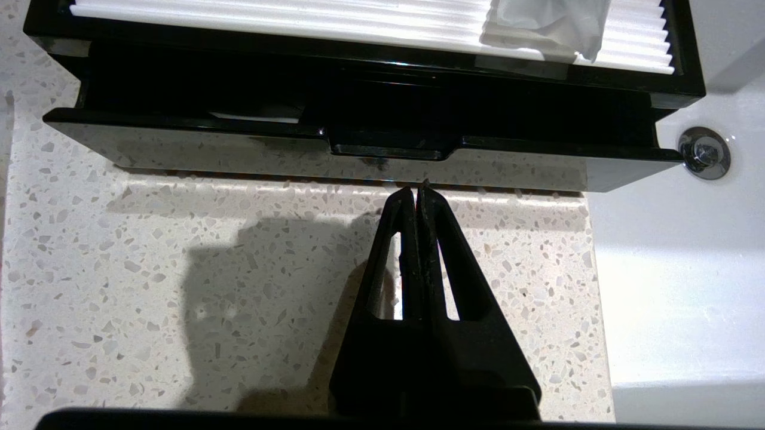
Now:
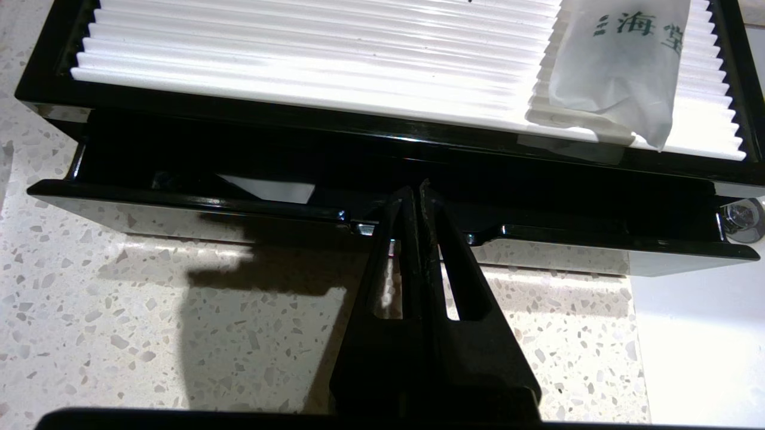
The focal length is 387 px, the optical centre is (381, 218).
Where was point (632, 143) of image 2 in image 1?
[575, 61]
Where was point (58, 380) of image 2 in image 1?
[82, 299]
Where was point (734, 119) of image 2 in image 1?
[666, 39]
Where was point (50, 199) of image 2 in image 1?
[63, 127]
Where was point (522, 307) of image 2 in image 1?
[491, 226]
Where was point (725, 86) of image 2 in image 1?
[661, 9]
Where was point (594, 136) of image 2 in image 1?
[540, 55]
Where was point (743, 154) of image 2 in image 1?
[672, 68]
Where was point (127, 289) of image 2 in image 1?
[134, 221]
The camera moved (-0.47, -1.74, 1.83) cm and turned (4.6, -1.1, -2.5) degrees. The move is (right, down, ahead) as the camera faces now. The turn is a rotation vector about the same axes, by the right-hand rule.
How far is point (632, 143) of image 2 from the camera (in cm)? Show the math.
In image 1: (575, 61)
Lens distortion: small
Corrected for the turn = (575, 61) rotated by (-4.6, 1.1, 2.5) degrees = (585, 103)
Disparity in x = 585 − 632 = -47 px
Pixels from centre = 585 − 381 = 204 px
Depth = (focal length × move right − pixels from centre × move ahead) / disparity = (387 × (-0.47) − 204 × 1.83) / (-47) = (-181.89 − 373.32) / (-47) = -555.21 / (-47) = 11.8 cm
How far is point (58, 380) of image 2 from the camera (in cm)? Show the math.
In image 1: (82, 299)
Lens distortion: small
Corrected for the turn = (82, 299) rotated by (-4.6, 1.1, 2.5) degrees = (84, 317)
Disparity in y = 317 − 380 = -63 px
Pixels from centre = 317 − 218 = 99 px
Depth = (focal length × move down − pixels from centre × move ahead) / disparity = (387 × (-1.74) − 99 × 1.83) / (-63) = (-673.38 − 181.17) / (-63) = -854.55 / (-63) = 13.6 cm
